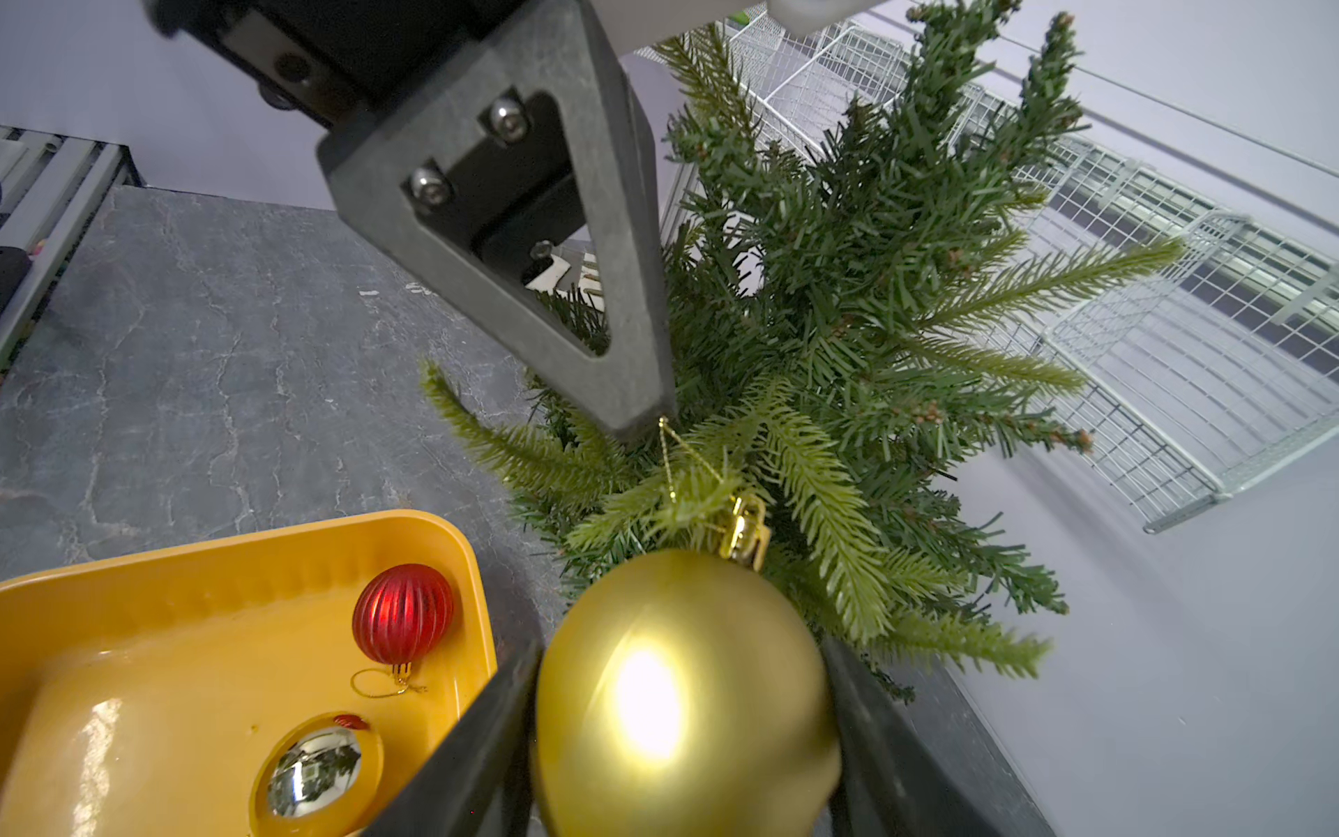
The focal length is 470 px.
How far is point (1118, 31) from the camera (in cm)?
34.5
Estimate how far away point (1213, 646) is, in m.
0.331
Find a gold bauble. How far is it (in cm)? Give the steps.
Location: (684, 653)
Endpoints: (538, 692), (830, 692)
Apparent span = 830 - 538 = 292 px
Physical span ~ 4.7 cm
Distance = focal length * physical span / apparent span = 470 * 4.7 / 292 = 7.6 cm
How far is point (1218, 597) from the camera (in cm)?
32.9
